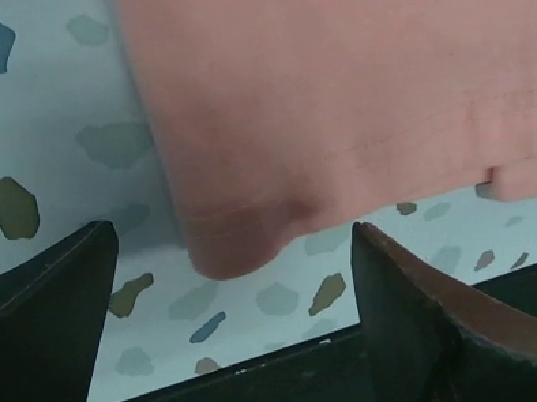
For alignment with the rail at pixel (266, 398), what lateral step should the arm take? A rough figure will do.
My estimate is 1 cm to the right.
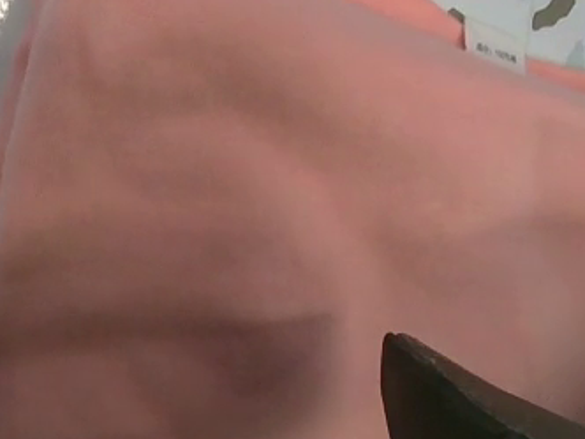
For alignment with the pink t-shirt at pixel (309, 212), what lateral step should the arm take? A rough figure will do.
My estimate is 3 cm to the right.
